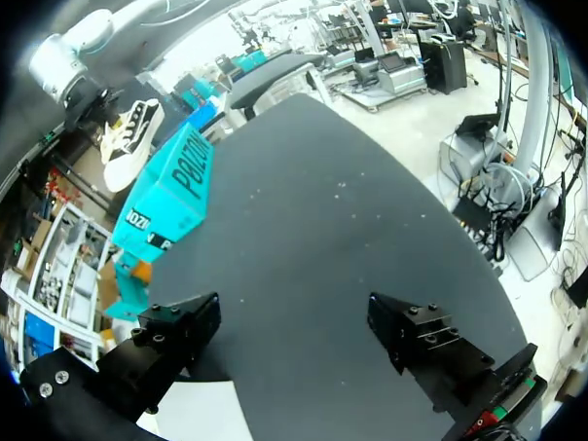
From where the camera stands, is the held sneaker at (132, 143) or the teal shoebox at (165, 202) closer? the held sneaker
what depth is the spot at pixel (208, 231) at about 44.2 centimeters
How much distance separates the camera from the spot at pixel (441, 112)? about 122.5 centimeters
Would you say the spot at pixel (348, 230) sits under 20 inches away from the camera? yes
